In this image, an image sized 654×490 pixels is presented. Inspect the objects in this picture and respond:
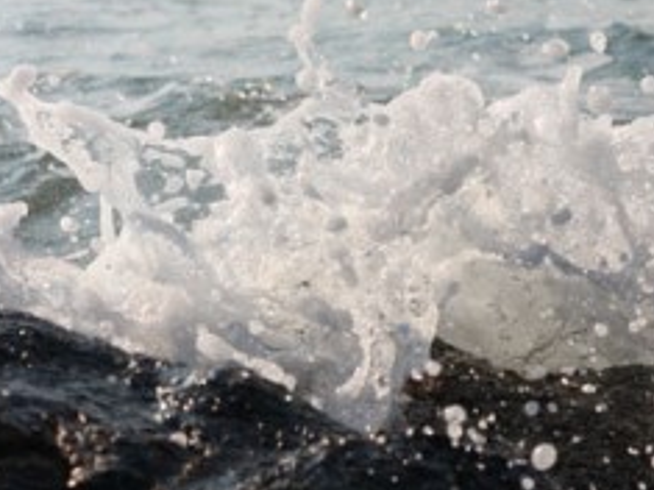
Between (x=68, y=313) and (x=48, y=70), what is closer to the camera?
(x=68, y=313)

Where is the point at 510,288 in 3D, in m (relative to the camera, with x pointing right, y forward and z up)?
(0.36, 4.12, -0.09)

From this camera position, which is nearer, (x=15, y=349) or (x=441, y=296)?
(x=15, y=349)

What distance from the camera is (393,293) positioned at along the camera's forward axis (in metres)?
3.93

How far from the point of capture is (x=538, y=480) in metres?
2.90

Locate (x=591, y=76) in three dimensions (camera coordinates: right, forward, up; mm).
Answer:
(1018, 8028, 648)

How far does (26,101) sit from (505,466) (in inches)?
66.2

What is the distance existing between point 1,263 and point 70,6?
577 centimetres

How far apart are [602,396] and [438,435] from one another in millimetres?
976

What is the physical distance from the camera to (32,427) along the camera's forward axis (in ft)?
9.29

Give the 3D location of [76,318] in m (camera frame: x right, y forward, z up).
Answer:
(-0.46, 3.78, -0.13)

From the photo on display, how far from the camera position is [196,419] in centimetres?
288

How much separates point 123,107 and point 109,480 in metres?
4.86

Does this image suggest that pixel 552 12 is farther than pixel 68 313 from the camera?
Yes

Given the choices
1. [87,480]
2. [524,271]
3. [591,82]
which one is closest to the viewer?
[87,480]

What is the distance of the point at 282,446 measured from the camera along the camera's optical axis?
285 cm

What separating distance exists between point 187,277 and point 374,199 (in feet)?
1.38

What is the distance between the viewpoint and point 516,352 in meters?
4.03

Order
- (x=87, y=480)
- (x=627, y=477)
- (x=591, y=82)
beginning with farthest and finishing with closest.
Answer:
(x=591, y=82) > (x=627, y=477) > (x=87, y=480)

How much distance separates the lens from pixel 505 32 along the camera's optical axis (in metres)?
8.78

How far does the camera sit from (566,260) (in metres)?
4.04

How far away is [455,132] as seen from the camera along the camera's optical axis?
4098 millimetres

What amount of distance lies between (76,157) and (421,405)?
911mm
